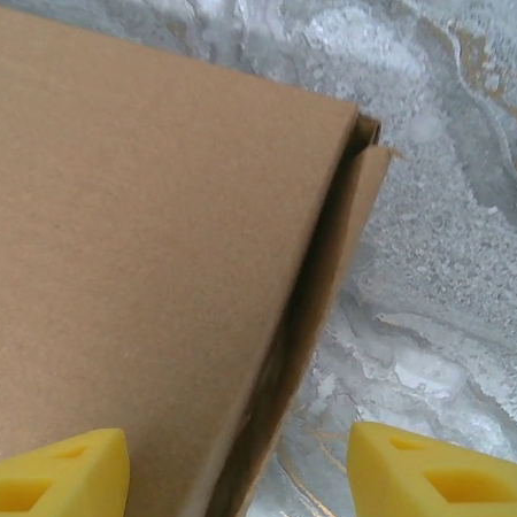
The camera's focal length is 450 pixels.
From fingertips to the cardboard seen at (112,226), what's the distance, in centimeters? The Euclidean distance from the gripper fingertips to the cardboard seen at (112,226) is 6.5 cm.
